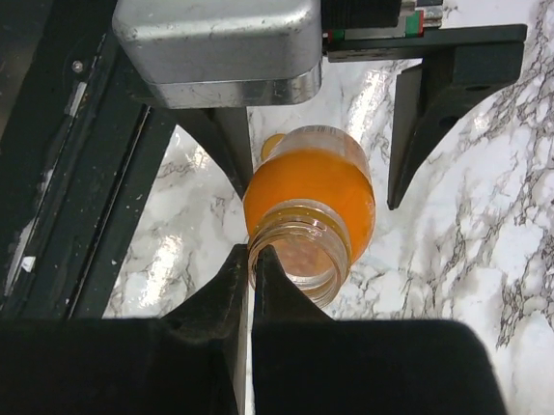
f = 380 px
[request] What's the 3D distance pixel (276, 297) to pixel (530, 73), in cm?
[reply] 41 cm.
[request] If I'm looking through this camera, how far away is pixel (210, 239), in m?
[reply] 0.38 m.
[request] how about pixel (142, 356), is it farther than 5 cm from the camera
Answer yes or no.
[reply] No.
